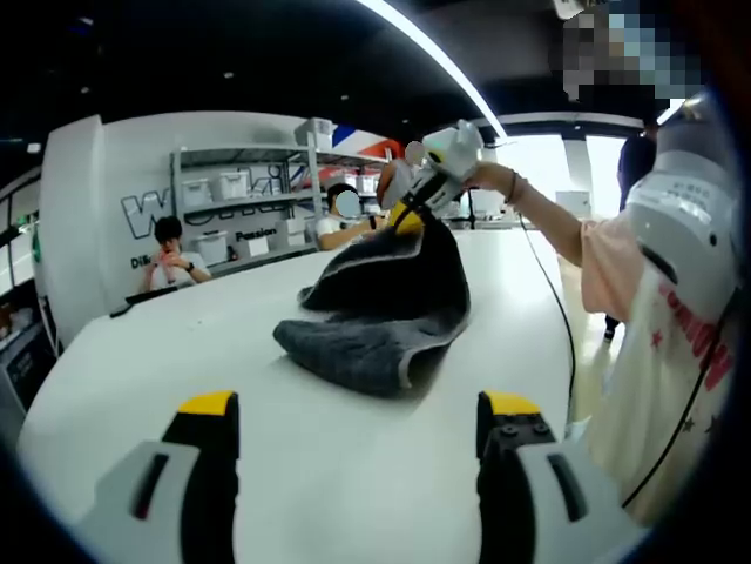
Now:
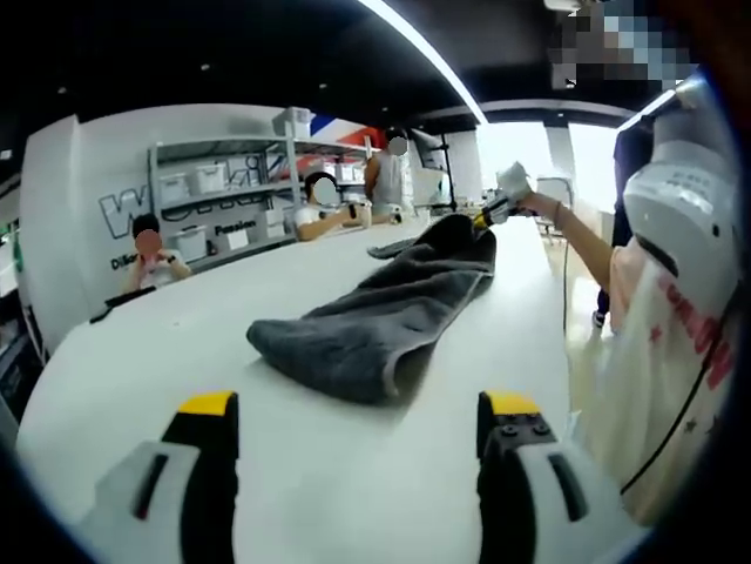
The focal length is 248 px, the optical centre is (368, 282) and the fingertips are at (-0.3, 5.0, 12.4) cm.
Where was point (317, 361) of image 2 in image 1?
[338, 357]
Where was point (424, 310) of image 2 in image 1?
[438, 316]
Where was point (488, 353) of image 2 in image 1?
[496, 354]
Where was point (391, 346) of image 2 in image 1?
[406, 345]
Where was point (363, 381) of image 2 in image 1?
[381, 375]
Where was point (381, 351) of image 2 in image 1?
[397, 349]
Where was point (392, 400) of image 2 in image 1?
[406, 392]
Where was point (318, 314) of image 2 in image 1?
[341, 317]
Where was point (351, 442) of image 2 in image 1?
[361, 436]
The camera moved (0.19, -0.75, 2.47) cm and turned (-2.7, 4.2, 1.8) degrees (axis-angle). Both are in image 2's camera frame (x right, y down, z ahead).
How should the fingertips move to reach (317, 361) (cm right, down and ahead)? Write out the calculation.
Same point in image 1: (338, 357)
Lens distortion: small
With the camera's turn undone = (338, 357) rotated by (2.7, -4.2, -1.8) degrees = (322, 346)
Parallax in y = 346 − 361 = -15 px
Pixels from centre = 346 − 282 = 64 px
Depth = (focal length × move down − pixels from centre × move ahead) / parallax = (248 × (-0.75) − 64 × 2.47) / (-15) = (-186 − 158.08) / (-15) = -344.08 / (-15) = 22.9 cm
Right of the camera ≈ -5.0 cm
Down from the camera ≈ 7.6 cm
Offset = (right, down, depth) − fingertips = (-5.0, 7.6, 22.9) − (-0.3, 5.0, 12.4) = (-4.7, 2.6, 10.5) cm
Between the fingers? no
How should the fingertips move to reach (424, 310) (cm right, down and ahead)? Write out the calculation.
Same point in image 1: (438, 316)
Lens distortion: small
With the camera's turn undone = (438, 316) rotated by (2.7, -4.2, -1.8) degrees = (419, 302)
Parallax in y = 302 − 310 = -8 px, too small to triangulate
Estimated depth ≈ 32.1 cm
Right of the camera = (x − centre x) × depth / focal length = (424 − 368) × 32.1 / 248 = 7.2 cm
Down from the camera = (y − centre y) × depth / focal length = (310 − 282) × 32.1 / 248 = 3.6 cm
Offset = (right, down, depth) − fingertips = (7.2, 3.6, 32.1) − (-0.3, 5.0, 12.4) = (7.5, -1.4, 19.7) cm
Between the fingers? no
